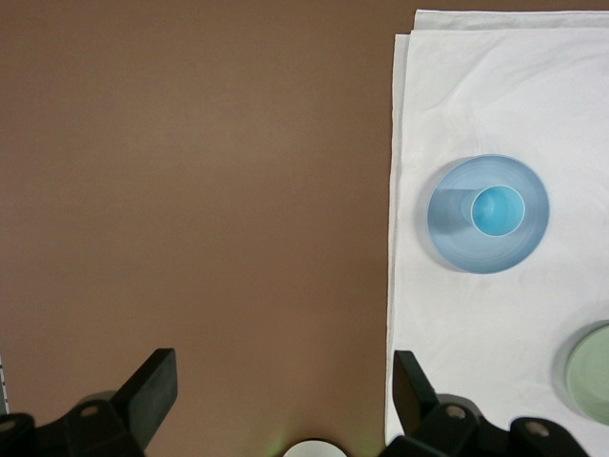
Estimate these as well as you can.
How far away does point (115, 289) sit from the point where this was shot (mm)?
698 millimeters
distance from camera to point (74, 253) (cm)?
69.2 centimeters
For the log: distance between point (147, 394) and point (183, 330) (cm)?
62.1 centimeters
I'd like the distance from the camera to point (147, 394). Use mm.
123 millimeters
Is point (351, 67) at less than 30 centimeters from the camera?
No
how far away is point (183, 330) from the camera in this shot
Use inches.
27.6 inches
